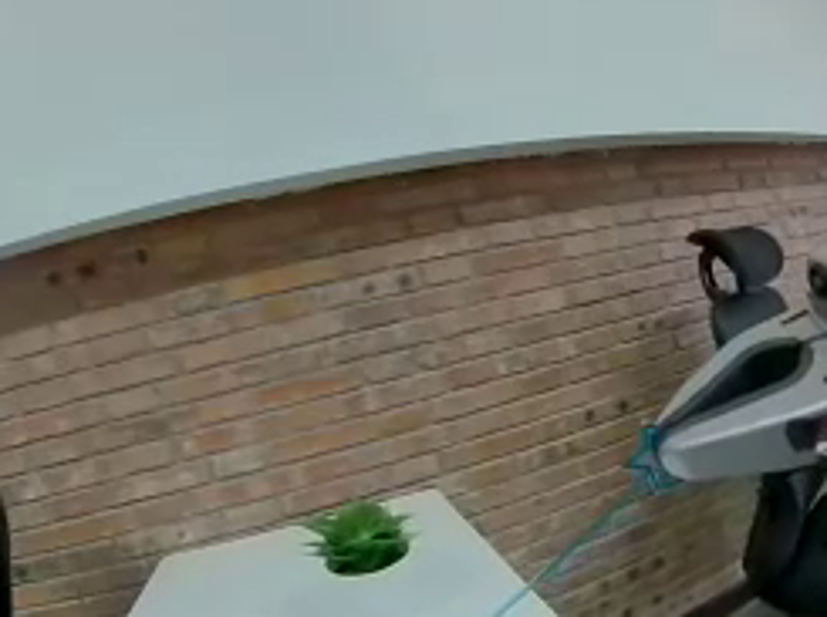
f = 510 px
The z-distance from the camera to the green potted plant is 59.7 centimeters.
